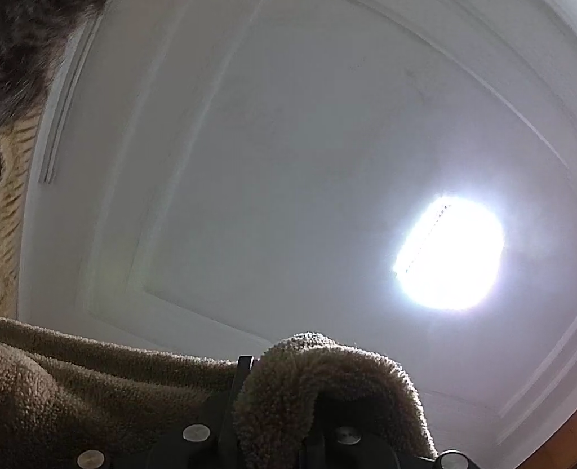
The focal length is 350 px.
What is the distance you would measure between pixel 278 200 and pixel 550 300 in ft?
7.263

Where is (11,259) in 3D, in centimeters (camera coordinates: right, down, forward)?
(-166.8, 9.6, 162.9)

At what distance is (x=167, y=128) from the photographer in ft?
5.767

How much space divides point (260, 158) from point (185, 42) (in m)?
0.761

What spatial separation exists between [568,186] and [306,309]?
6.471 ft

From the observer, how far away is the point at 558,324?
2.229 metres

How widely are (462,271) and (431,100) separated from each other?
3.532 ft

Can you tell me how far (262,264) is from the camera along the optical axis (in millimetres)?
1996

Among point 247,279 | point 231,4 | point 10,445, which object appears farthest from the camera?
point 247,279

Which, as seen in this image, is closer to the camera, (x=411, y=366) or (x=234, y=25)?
(x=234, y=25)

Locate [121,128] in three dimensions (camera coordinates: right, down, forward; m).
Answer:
(-0.919, -0.617, 1.750)

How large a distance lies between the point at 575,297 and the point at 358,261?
1999 millimetres

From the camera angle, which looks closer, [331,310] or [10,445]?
[10,445]

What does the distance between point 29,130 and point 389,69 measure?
1.996 metres

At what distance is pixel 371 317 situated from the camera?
2132 millimetres

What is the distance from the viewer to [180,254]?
195.7cm

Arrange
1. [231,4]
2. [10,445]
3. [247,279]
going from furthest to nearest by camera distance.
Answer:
1. [247,279]
2. [231,4]
3. [10,445]

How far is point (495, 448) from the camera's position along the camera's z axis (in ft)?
8.999

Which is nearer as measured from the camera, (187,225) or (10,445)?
(10,445)

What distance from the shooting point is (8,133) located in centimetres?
137.8

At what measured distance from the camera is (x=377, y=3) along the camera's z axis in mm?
1439

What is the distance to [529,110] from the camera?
1.581 m

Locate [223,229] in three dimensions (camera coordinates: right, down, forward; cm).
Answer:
(-35.8, -3.2, 193.1)
